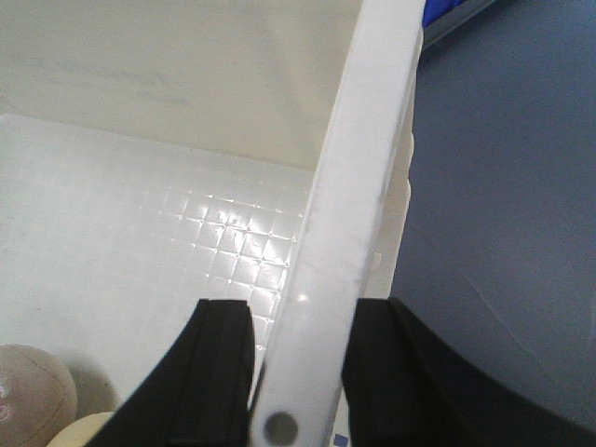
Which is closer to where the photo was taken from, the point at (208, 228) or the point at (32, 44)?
The point at (32, 44)
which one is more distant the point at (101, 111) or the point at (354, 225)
The point at (101, 111)
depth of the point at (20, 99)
37.0 centimeters
